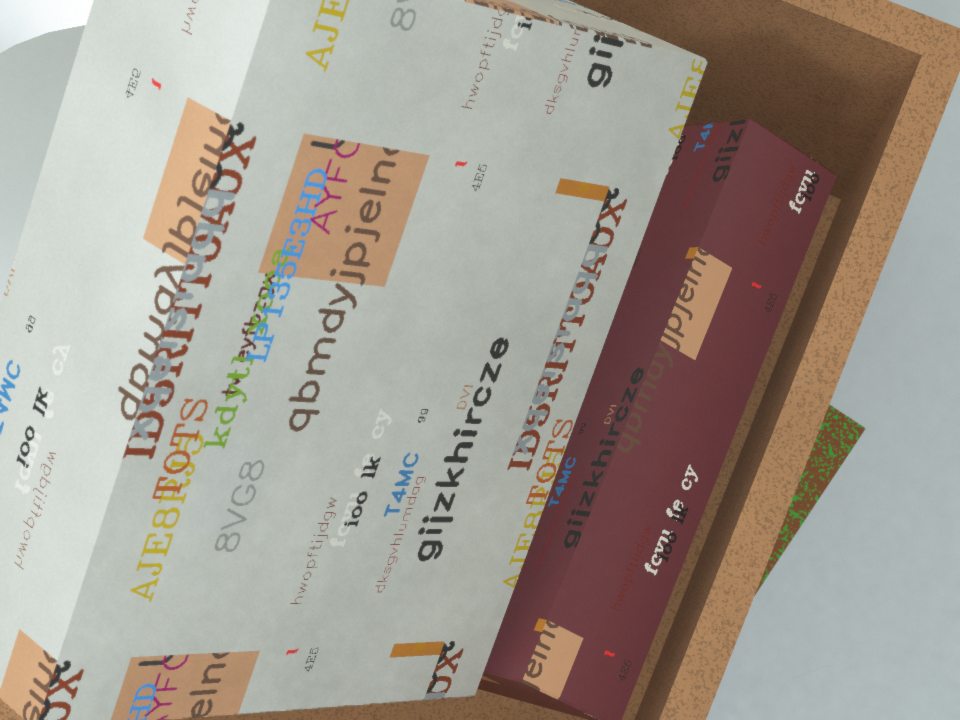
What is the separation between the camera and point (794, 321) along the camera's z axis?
33.51 inches

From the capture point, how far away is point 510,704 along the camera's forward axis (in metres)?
0.84

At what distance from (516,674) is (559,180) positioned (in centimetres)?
15.2

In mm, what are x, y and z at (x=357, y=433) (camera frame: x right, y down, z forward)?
(-32, 19, 618)

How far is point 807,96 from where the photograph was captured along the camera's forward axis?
78.8cm

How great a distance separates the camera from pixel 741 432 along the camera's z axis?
2.823 feet

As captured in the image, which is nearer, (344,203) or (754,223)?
(344,203)

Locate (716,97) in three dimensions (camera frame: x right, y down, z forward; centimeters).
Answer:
(8.2, -9.1, 82.5)

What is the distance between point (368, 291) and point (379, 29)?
70 mm

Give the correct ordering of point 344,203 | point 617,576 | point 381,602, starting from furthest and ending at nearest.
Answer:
point 617,576
point 381,602
point 344,203

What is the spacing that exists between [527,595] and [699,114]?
0.22 m

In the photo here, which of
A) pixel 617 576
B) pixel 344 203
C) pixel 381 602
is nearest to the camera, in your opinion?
pixel 344 203

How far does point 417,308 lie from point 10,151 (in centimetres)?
19.7

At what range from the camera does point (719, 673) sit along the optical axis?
26.69 inches

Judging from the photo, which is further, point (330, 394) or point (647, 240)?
point (647, 240)

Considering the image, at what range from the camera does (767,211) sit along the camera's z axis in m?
0.73

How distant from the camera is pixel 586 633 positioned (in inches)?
27.48

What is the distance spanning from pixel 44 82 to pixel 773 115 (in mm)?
249

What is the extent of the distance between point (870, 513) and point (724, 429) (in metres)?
0.15

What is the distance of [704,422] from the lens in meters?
0.72

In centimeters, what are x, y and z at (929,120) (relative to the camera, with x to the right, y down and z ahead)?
(13.5, -7.2, 71.0)

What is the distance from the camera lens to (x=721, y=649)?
0.68 m
